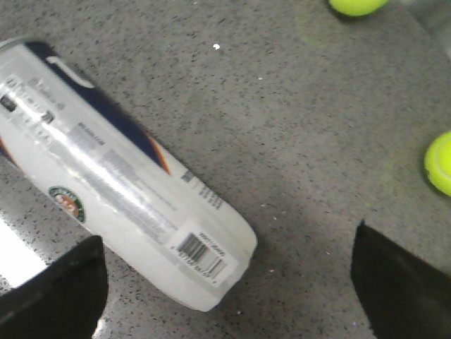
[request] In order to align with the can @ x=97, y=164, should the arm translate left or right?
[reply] Left.
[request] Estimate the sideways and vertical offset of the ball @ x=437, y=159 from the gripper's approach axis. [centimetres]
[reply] 19.6 centimetres right, then 4.2 centimetres down.
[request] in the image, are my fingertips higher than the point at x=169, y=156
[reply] No.
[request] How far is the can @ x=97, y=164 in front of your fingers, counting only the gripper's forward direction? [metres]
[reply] 0.098 metres.
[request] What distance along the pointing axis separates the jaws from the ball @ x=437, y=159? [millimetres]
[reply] 210 millimetres.
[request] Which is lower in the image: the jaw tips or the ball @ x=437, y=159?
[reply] The jaw tips.
